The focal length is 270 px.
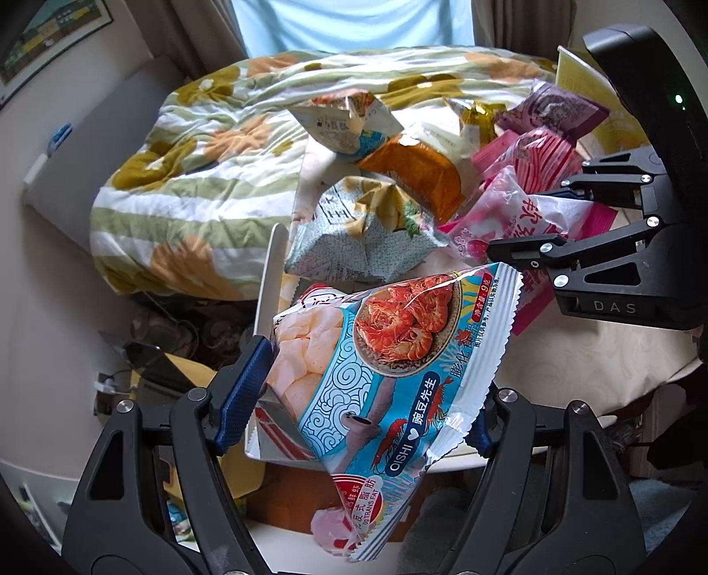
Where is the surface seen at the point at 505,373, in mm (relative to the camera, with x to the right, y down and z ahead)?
(114, 77, 173)

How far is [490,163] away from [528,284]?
0.137 m

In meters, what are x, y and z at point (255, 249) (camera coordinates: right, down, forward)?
(-0.219, -0.048, 0.573)

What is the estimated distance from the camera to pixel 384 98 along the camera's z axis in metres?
0.708

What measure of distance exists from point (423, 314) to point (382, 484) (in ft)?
0.189

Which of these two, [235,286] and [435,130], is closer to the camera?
[435,130]

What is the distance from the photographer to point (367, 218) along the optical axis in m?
0.188

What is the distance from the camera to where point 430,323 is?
0.086m

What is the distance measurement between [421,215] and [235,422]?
0.155 meters

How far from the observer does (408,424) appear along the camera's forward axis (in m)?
0.072

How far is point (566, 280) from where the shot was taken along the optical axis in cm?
9.3

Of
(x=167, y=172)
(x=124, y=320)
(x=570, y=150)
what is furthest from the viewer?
(x=124, y=320)

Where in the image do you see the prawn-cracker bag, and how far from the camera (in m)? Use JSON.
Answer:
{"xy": [390, 354], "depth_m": 0.084}

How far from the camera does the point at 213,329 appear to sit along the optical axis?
37.01 inches

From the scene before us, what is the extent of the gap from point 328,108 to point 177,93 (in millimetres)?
1071

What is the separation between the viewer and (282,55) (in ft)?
3.125

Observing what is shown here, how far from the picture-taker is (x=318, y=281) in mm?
182

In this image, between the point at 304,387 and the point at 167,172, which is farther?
the point at 167,172
